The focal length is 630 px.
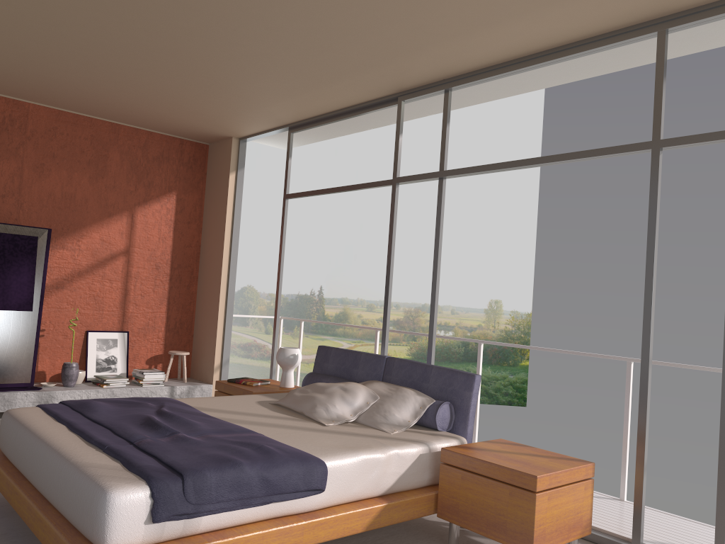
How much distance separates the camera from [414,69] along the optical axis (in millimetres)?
4821

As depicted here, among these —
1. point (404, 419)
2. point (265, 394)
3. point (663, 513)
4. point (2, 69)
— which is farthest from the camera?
point (2, 69)

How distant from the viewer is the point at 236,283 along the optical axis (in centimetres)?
2411

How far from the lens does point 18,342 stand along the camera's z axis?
19.7ft

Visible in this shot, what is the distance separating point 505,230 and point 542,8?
21288mm

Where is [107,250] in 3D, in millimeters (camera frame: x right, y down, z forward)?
(-2834, -240, 6991)

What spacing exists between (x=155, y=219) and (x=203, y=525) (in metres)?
5.25

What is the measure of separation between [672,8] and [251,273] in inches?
846

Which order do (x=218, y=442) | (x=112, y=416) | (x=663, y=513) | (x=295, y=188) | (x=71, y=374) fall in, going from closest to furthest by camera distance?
1. (x=218, y=442)
2. (x=112, y=416)
3. (x=663, y=513)
4. (x=71, y=374)
5. (x=295, y=188)

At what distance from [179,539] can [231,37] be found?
3339 millimetres

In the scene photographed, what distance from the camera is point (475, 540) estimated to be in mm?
3695

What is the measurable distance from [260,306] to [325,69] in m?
19.7

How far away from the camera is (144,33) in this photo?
14.8ft

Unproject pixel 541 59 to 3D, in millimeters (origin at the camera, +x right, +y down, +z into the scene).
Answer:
(1236, -1466, 4341)

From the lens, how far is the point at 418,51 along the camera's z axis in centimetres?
448

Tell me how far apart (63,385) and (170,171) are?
270 cm

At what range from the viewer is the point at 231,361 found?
24.0m

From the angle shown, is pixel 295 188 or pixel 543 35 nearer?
pixel 543 35

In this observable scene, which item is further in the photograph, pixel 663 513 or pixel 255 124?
pixel 255 124

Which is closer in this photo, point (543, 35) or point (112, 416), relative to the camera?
point (112, 416)

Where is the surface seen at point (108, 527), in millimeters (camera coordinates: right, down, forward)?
(-986, 992, 2440)

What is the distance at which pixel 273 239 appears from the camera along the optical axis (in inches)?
954

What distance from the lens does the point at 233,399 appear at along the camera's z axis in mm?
4600
